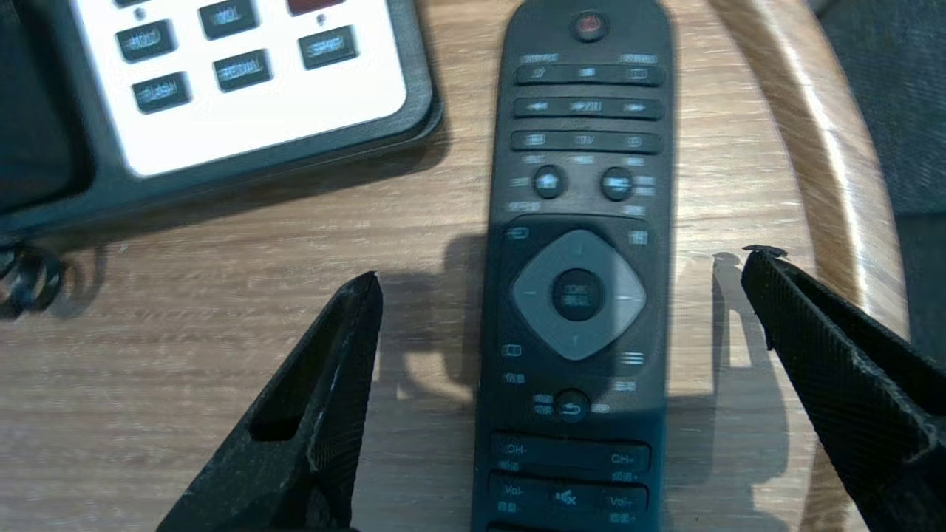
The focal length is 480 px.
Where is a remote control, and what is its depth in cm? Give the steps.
Position in the image: (584, 134)
Edge pixels: (487, 262), (670, 271)
Size in the image = √((670 - 487)² + (271 - 262)²) = 183 px
Real size ≈ 4.6 cm
Depth = focal length · real size / size in the image = 480 · 4.6 / 183 = 12.1 cm
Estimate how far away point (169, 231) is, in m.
0.149
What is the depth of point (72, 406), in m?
0.152
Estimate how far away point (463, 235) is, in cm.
14.1
